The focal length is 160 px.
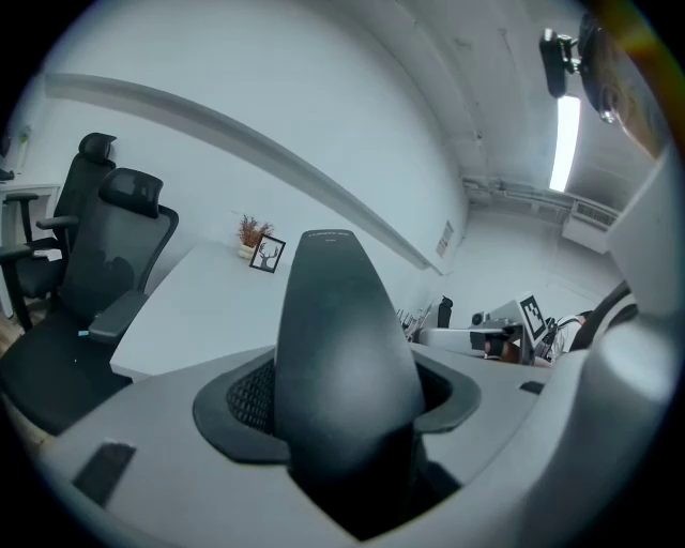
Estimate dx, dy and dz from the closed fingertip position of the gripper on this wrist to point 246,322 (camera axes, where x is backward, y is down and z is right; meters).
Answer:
(-0.309, 0.095, -0.282)

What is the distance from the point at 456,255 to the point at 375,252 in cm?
218.8

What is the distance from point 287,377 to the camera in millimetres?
70

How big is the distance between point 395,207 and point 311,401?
1677mm

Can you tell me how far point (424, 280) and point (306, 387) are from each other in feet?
10.059

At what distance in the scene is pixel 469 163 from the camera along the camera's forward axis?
1.769 m

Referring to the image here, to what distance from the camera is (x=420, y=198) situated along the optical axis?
1660mm

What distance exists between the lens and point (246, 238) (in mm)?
885

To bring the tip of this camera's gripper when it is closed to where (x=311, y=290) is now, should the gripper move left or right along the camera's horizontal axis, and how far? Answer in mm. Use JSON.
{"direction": "left", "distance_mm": 28}

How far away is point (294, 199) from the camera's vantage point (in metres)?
1.103

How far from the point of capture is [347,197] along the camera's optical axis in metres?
1.298

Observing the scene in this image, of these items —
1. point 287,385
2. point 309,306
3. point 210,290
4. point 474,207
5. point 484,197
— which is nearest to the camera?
point 287,385

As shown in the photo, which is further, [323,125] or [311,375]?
[323,125]

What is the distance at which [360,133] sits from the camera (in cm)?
101.6

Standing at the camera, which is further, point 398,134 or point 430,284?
point 430,284

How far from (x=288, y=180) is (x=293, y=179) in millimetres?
40

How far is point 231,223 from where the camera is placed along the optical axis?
3.025 ft

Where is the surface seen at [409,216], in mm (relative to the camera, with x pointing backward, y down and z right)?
(-1649, -608, 756)

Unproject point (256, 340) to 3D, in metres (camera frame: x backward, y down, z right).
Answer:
(-0.375, 0.181, -0.221)

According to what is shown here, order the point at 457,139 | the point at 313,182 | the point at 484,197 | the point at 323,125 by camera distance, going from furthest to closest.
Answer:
1. the point at 484,197
2. the point at 457,139
3. the point at 313,182
4. the point at 323,125

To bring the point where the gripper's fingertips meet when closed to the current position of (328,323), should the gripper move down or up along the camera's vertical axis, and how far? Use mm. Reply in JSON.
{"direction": "up", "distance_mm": 22}

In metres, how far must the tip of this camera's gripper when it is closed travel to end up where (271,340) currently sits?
0.380

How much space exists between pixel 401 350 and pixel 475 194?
3626 millimetres

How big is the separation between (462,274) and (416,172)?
2.204m

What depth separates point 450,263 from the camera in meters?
2.809

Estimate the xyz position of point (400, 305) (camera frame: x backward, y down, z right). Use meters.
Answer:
(-2.541, 0.561, 0.991)
